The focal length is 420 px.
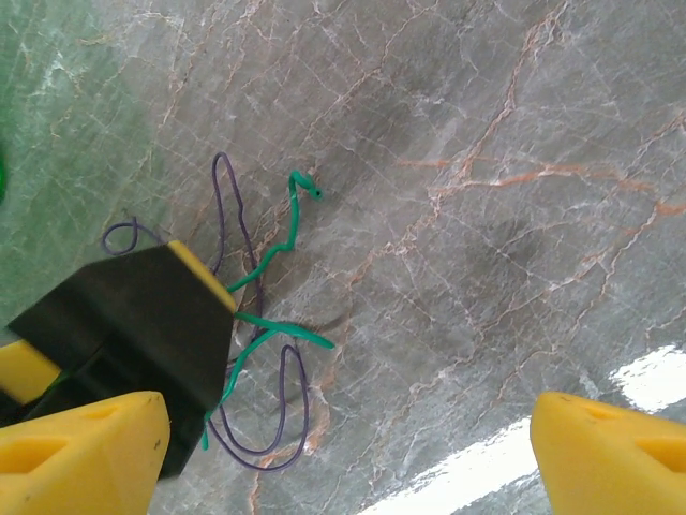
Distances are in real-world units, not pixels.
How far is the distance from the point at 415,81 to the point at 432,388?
128 millimetres

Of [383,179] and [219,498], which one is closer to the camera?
[383,179]

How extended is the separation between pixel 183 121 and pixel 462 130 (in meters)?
0.139

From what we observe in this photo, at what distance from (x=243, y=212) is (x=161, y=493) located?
0.513 feet

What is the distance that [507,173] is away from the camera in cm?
16.2

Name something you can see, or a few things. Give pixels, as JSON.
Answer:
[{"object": "green cable", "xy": [293, 215]}]

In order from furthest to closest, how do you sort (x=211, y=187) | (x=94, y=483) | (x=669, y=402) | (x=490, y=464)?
(x=211, y=187) > (x=490, y=464) > (x=669, y=402) > (x=94, y=483)

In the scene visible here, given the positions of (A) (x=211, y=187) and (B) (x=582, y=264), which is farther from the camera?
(A) (x=211, y=187)

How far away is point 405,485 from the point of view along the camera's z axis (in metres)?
0.177

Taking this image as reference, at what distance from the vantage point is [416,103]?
174 mm

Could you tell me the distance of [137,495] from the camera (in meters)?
0.083

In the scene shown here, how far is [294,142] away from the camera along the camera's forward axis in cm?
19.3

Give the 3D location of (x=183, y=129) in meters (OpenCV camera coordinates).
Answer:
(-0.084, -0.064, 0.214)

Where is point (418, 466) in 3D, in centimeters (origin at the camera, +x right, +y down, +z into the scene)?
(3.0, 8.9, 17.5)

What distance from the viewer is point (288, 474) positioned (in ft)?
0.641

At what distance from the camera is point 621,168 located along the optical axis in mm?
149

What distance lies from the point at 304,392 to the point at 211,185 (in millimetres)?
110

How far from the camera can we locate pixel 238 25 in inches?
7.96
